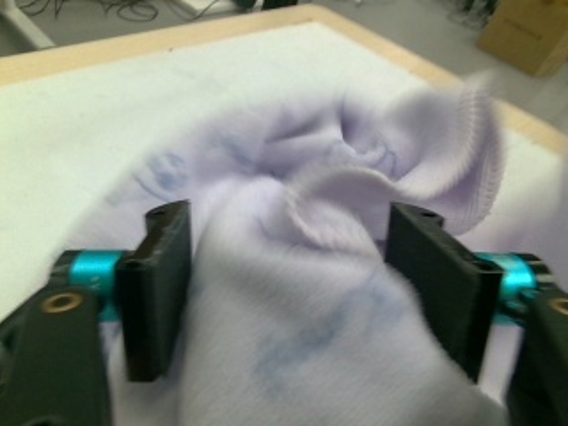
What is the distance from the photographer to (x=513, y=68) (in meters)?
2.377

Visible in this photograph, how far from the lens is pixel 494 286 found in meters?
0.074

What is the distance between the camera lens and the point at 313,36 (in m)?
0.407

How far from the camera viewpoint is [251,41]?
363 mm

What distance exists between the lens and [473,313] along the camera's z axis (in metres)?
0.075

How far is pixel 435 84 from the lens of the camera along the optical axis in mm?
395

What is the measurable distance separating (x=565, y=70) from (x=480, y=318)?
3141 mm

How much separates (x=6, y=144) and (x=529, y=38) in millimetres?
2735

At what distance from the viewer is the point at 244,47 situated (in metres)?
0.351

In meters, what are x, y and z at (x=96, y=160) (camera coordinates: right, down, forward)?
(-0.106, -0.030, 0.210)

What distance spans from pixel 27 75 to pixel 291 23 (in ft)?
0.925

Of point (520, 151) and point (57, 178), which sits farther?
point (520, 151)

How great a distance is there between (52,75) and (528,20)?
2686mm

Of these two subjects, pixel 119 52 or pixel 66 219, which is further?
pixel 119 52

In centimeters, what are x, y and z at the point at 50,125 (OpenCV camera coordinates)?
(-14.1, -5.3, 22.1)

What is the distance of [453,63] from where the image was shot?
222.1 centimetres

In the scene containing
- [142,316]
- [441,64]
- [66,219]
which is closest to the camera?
[142,316]
